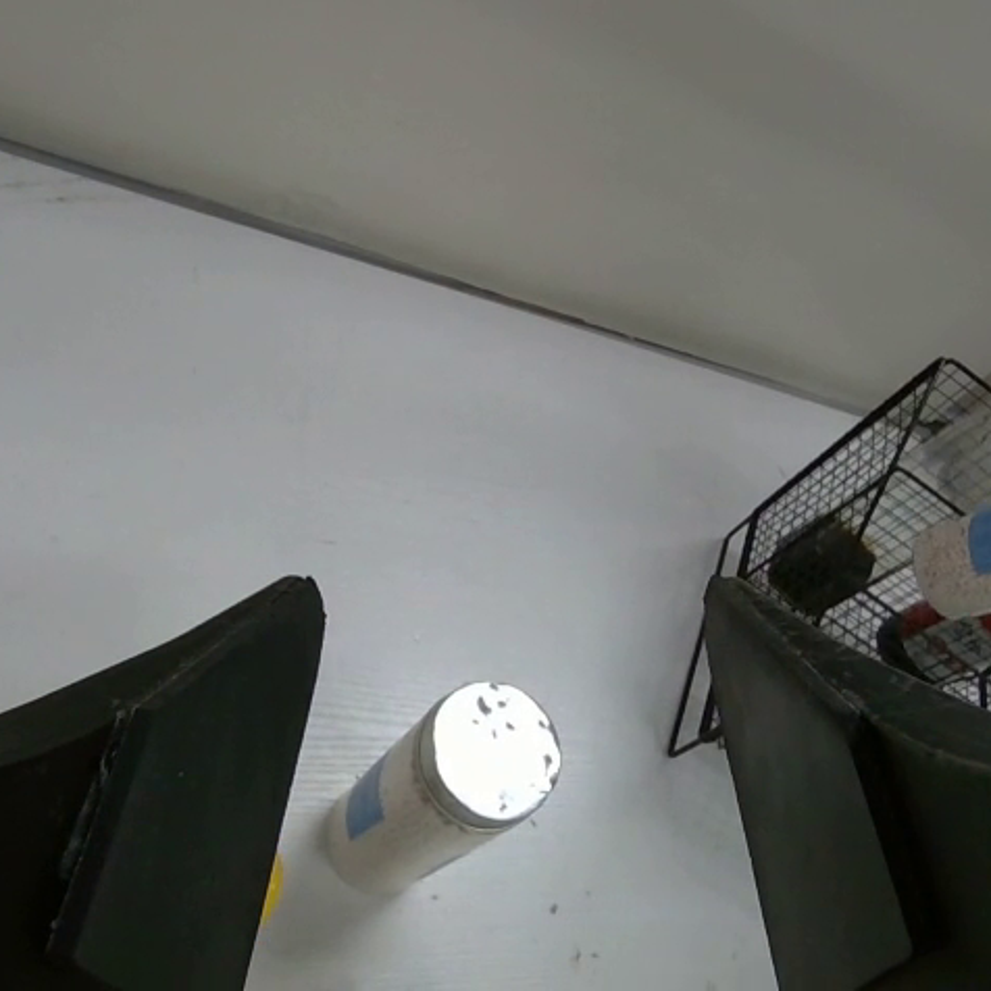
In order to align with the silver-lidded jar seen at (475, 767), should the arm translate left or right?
left
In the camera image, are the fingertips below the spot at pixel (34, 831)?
no
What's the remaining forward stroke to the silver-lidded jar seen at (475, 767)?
roughly 38 millimeters
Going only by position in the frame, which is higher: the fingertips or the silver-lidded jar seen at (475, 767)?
the fingertips
